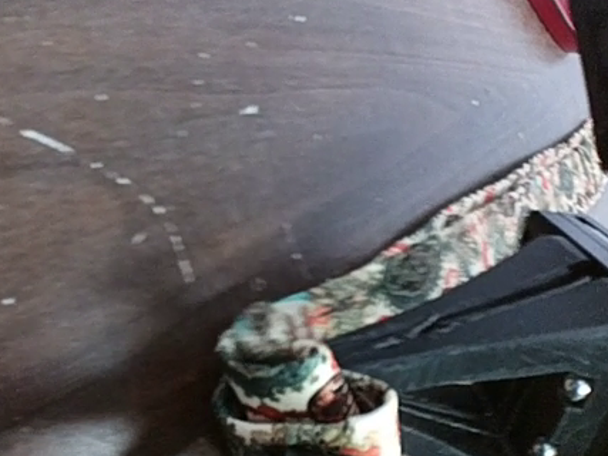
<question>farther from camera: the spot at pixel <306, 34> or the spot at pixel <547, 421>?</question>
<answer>the spot at pixel <306, 34></answer>
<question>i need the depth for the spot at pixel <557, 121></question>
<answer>36.7 cm</answer>
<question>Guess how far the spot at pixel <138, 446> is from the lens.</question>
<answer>9.9 cm</answer>
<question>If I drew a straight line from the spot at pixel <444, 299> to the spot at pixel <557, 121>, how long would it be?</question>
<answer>33.2 cm</answer>
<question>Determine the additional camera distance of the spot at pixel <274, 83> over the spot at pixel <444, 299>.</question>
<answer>3.3 cm</answer>
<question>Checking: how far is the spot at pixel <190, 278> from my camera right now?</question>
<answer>11.6 cm</answer>
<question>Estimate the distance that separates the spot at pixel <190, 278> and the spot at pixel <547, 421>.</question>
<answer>9.7 cm</answer>
